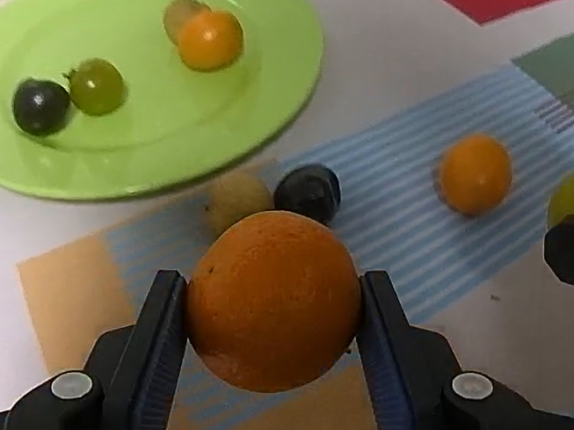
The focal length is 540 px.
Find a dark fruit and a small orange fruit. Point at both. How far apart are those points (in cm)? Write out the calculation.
Dark fruit: pixel (308, 191), depth ≈ 20.9 cm
Small orange fruit: pixel (211, 36), depth ≈ 27.5 cm
Gap across the image ≈ 8.7 cm
Depth gap = 27.5 - 20.9 = 6.6 cm
Distance = √(gap across the image² + depth gap²) = √(8.7² + 6.6²) = 10.9 cm
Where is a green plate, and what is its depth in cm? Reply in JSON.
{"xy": [181, 124], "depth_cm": 26.1}
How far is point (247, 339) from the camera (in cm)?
9.8
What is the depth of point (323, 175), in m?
0.214
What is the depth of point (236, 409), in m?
0.168
